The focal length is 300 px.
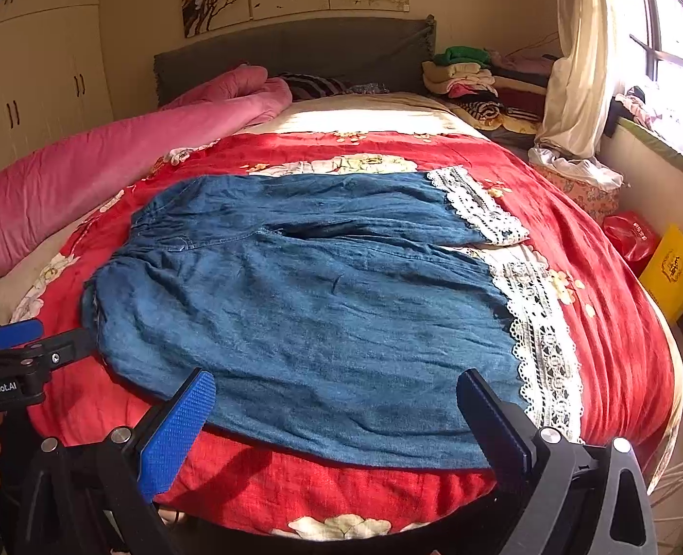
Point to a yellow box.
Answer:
(674, 271)

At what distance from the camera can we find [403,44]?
5.192 ft

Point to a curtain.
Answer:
(577, 67)

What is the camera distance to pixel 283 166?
1.632ft

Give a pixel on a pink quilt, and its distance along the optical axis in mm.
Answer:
(111, 164), 536 mm

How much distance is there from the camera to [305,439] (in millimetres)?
165

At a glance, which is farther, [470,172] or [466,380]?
[470,172]

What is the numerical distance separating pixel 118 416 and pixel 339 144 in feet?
2.101

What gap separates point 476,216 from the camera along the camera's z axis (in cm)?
33.6

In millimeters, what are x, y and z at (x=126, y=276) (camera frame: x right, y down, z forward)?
(-223, -4, 251)

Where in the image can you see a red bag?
[631, 237]

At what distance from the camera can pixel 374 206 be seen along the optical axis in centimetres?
35.7

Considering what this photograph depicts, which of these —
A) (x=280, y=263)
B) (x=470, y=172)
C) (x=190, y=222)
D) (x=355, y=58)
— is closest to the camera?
(x=280, y=263)

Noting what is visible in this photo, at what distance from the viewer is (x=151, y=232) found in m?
0.332

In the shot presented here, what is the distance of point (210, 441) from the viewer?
0.549 ft

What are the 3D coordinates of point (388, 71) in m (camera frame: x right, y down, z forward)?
(0.326, -1.419, 1.681)

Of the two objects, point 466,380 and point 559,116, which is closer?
point 466,380

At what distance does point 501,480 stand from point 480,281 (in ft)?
0.687

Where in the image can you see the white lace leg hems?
[538,324]

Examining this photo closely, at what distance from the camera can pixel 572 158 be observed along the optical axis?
44.11 inches

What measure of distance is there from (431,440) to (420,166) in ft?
1.432

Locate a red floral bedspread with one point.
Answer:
(602, 281)

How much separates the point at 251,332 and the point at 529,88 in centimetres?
195.8
